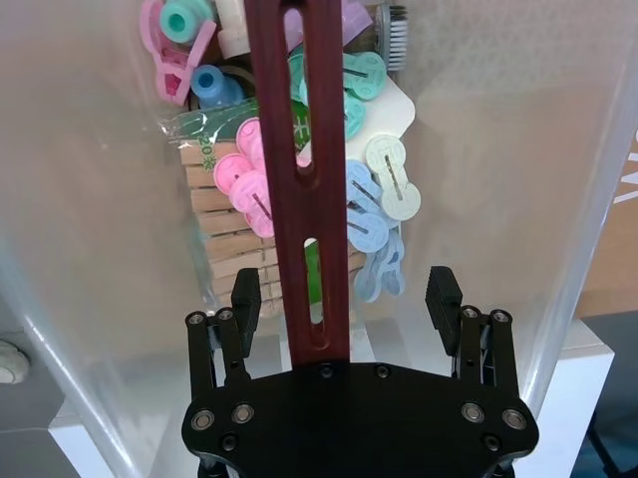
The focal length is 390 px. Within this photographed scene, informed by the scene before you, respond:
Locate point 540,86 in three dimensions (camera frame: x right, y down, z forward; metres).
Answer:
(0.148, -0.102, 0.257)

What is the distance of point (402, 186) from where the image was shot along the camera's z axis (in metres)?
0.24

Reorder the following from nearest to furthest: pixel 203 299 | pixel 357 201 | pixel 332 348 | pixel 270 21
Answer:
pixel 270 21
pixel 332 348
pixel 357 201
pixel 203 299

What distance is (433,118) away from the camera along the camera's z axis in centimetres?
26.2

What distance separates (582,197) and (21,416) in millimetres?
1397

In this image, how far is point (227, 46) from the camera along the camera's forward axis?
20.9 cm

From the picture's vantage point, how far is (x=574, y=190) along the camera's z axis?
300mm

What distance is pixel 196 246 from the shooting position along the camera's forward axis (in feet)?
0.97

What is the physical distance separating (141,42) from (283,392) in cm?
20.8

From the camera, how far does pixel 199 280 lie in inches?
12.20

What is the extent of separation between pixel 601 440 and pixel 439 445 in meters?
1.71

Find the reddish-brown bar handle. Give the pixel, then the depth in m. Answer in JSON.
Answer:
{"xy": [301, 199], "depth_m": 0.108}

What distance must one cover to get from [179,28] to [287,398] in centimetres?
18.6

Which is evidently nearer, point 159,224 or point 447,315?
point 447,315

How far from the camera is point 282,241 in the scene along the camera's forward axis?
0.370 ft

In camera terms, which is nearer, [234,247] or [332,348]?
[332,348]

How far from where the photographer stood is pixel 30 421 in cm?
109.4

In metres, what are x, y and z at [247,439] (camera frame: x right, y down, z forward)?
(-0.018, 0.053, 0.104)
